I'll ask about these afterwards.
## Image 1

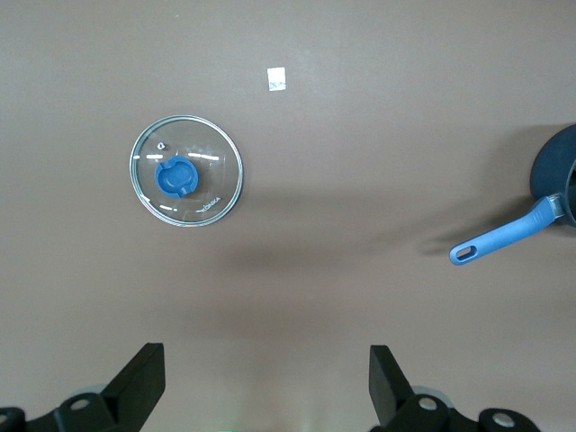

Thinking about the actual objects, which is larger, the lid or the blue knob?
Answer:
The lid
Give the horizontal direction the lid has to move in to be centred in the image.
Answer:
Right
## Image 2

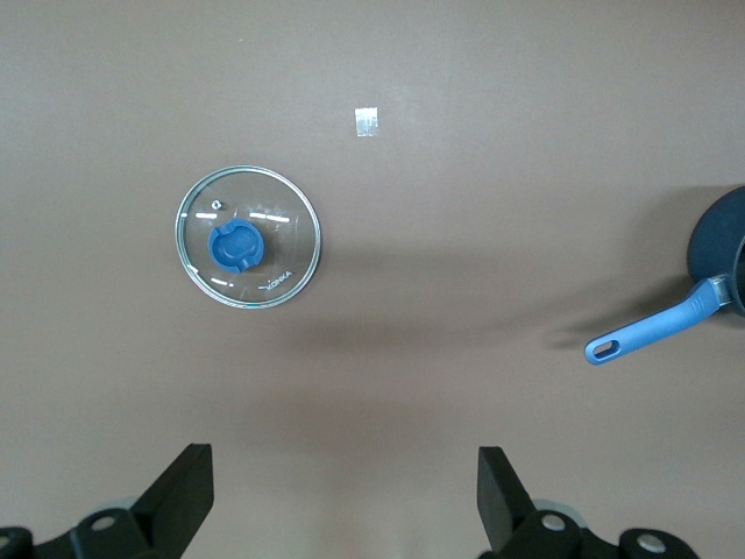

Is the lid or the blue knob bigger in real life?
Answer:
The lid
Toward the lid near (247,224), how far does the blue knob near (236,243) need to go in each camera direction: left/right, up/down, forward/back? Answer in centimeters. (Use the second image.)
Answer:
1.4 cm to the right; 2.1 cm up; 0.7 cm back
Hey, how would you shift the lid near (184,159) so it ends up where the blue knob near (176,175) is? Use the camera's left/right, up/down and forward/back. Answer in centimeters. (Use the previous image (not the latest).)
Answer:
1.3 cm to the left; 2.1 cm down; 0.6 cm forward
